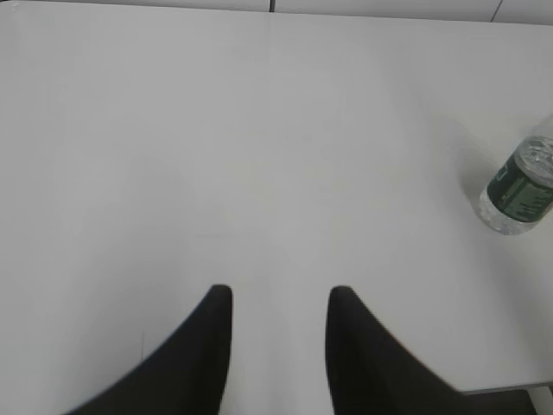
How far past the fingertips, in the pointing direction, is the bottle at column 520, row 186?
10.6 in.
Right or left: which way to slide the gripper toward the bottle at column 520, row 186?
Right.
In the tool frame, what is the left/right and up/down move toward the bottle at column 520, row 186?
8.6 in right / 2.5 in down.
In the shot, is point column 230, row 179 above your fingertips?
Yes.
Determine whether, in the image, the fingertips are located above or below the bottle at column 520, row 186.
Below.
